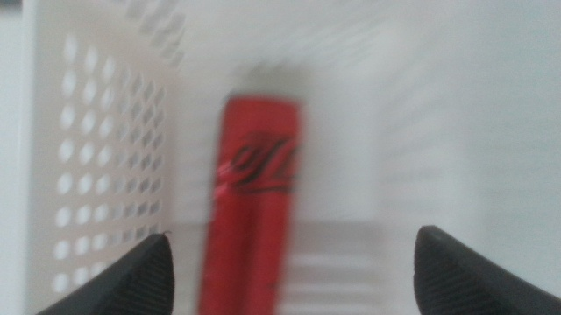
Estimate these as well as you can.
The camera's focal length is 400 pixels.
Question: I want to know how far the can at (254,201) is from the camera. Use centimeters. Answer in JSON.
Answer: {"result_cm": 22.8}

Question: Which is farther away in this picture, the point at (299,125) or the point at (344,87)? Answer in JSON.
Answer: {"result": "point at (344,87)"}

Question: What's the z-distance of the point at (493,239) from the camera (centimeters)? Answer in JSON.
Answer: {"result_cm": 28.8}

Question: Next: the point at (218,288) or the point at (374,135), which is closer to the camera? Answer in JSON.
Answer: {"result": "point at (218,288)"}

